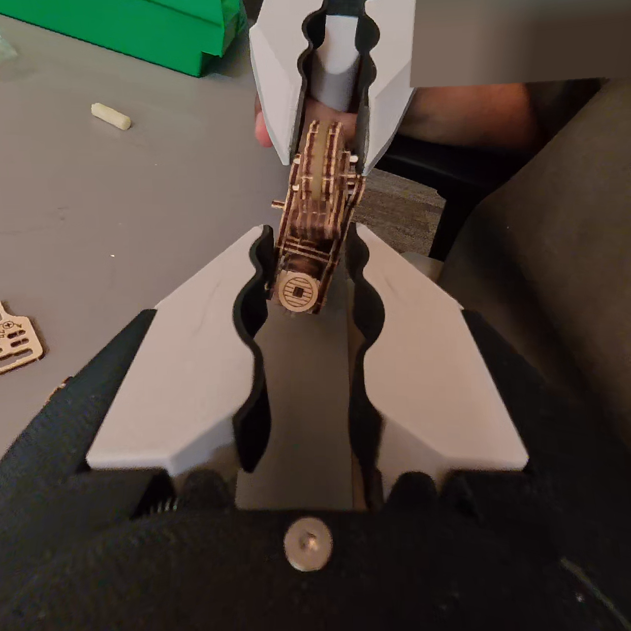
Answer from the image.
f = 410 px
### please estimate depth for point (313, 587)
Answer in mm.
Maybe 51 mm.

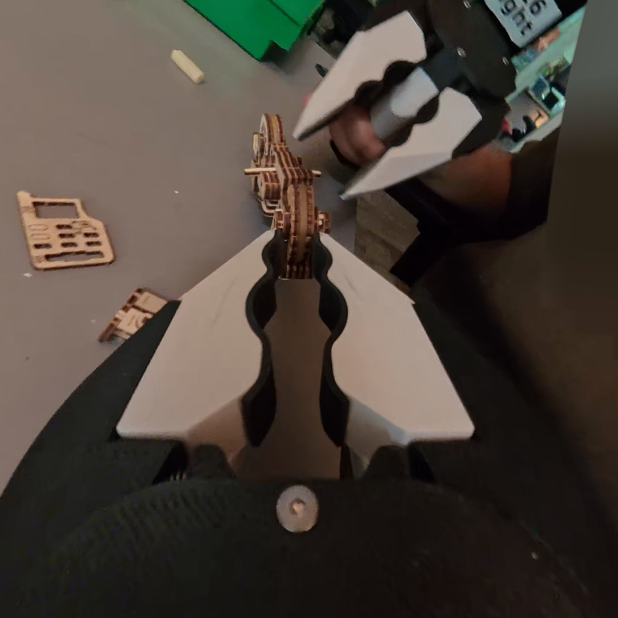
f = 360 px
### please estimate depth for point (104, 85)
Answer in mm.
Maybe 195 mm.

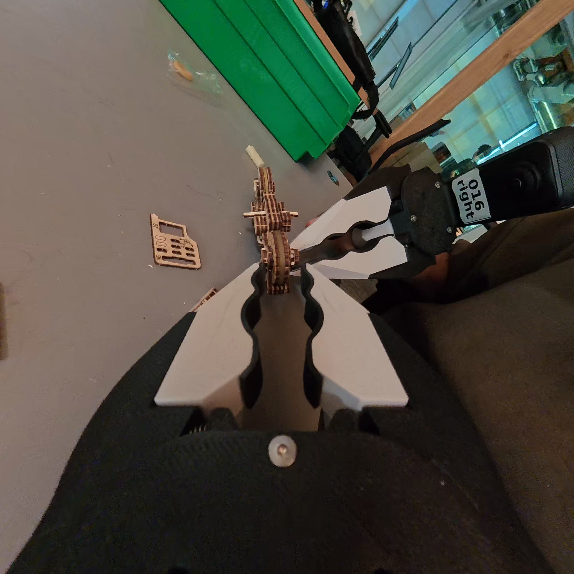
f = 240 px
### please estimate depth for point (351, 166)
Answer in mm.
Maybe 1897 mm.

